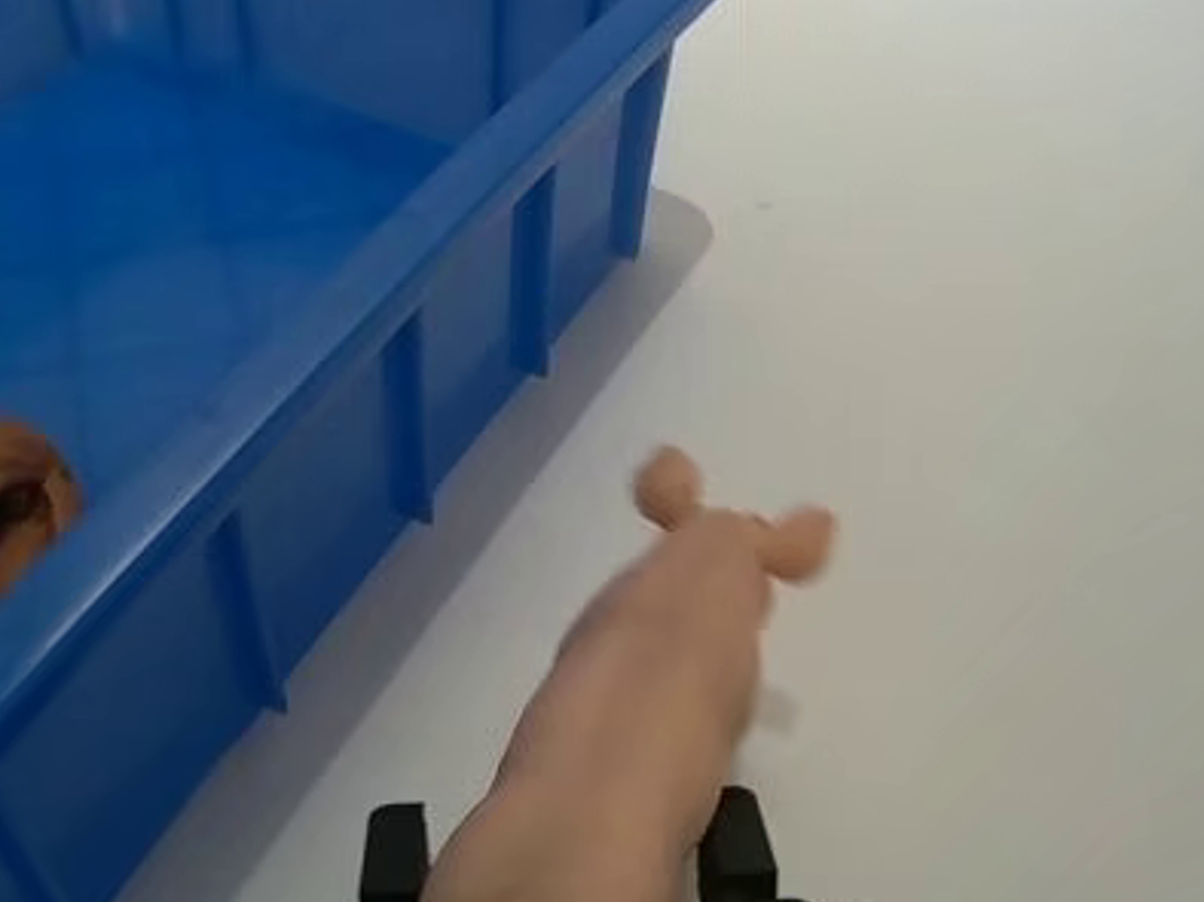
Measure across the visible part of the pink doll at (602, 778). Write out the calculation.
Real span ~ 2.9 cm
Endpoints: (509, 743), (709, 818)
Apparent span = sqrt((709 - 509)**2 + (818 - 743)**2) = 214 px
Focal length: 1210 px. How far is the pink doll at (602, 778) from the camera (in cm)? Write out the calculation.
Depth = focal length * real span / apparent span = 1210 * 2.9 / 214 = 16.4 cm
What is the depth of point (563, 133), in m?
0.20
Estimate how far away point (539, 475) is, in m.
0.24
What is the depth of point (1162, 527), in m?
0.24
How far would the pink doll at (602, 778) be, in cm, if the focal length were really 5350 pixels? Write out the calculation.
Depth = focal length * real span / apparent span = 5350 * 2.9 / 214 = 72.5 cm
